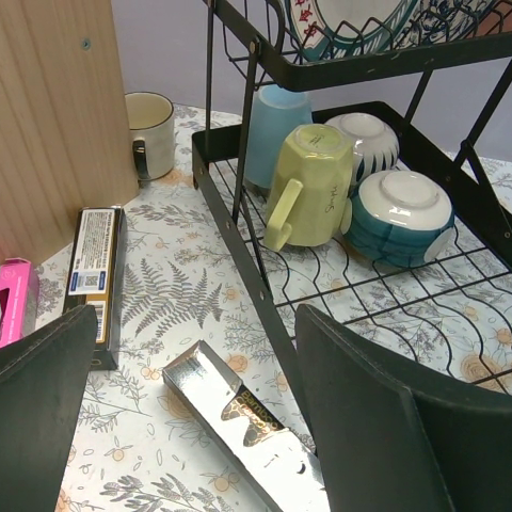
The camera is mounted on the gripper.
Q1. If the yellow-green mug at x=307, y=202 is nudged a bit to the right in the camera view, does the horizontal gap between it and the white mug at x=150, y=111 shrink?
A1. no

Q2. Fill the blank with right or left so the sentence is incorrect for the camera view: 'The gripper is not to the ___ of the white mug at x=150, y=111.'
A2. right

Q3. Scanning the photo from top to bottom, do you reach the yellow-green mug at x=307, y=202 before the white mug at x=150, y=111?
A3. no

